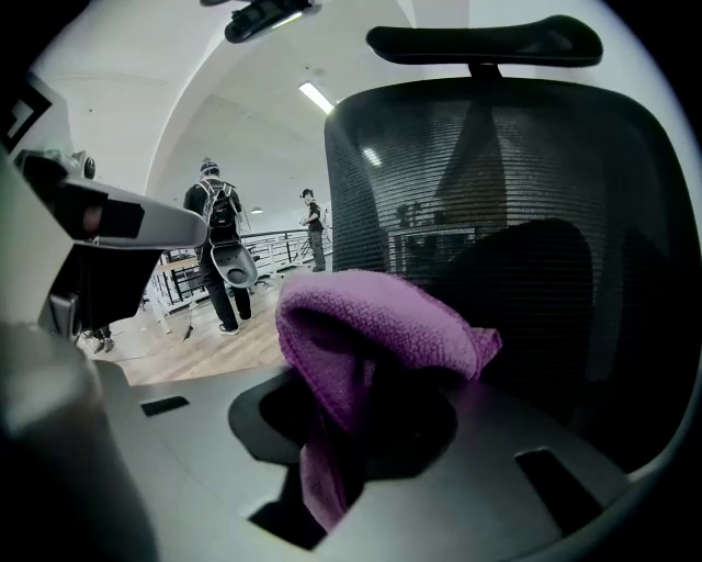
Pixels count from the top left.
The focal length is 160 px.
The spot at column 430, row 156 lies at roughly 4.3 inches from the camera.
Depth-wise, of the purple knitted cloth at column 378, row 325 and the spot at column 352, row 136, the nearer is the purple knitted cloth at column 378, row 325.
The purple knitted cloth at column 378, row 325 and the spot at column 406, row 138 are 6.3 inches apart.
The range from the camera to the spot at column 355, row 304 is 2.4 inches.
In camera coordinates, the spot at column 452, row 144 has a depth of 3.9 inches.
In camera coordinates, the spot at column 374, row 124 has a depth of 5.4 inches.
